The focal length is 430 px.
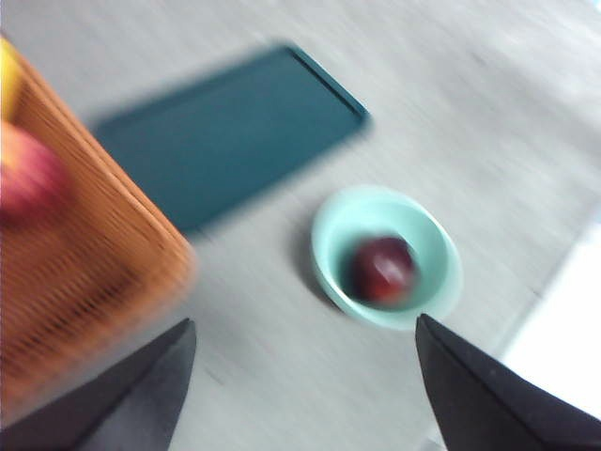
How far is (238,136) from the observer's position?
43.9 cm

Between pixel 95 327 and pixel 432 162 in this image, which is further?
pixel 432 162

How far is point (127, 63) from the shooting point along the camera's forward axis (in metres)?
0.459

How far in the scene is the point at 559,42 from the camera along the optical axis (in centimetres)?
68.9

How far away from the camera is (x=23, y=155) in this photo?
0.293 m

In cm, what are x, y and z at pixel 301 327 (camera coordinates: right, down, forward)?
(-0.5, 8.6, 35.9)

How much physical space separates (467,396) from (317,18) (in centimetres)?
58.0

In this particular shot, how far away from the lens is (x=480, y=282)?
424mm

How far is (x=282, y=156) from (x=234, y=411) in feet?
0.799

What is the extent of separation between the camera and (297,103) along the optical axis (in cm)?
48.2

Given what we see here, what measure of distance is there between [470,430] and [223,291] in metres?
0.287

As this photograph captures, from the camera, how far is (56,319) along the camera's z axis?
0.308 m

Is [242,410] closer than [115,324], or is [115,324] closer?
[115,324]

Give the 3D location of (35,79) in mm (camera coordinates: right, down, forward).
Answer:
(-220, -119, 346)

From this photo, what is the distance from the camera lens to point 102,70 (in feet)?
1.463

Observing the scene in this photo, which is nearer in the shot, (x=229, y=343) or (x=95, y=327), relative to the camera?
(x=95, y=327)

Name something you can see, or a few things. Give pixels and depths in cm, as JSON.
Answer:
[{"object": "bowl", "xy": [329, 226], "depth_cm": 37.4}, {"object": "plum", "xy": [384, 268], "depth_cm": 34.0}]

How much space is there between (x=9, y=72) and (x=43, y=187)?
109 millimetres
